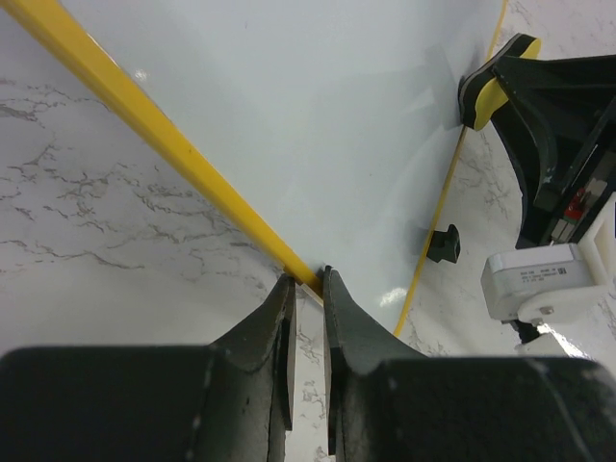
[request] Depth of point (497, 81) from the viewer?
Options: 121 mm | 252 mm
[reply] 252 mm
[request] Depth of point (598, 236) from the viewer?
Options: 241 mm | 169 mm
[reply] 169 mm
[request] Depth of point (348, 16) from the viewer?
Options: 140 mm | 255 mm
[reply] 140 mm
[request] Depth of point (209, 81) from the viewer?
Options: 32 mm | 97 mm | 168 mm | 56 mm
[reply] 97 mm
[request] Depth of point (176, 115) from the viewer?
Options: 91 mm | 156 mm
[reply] 91 mm
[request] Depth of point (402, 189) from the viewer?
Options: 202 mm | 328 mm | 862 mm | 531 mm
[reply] 202 mm
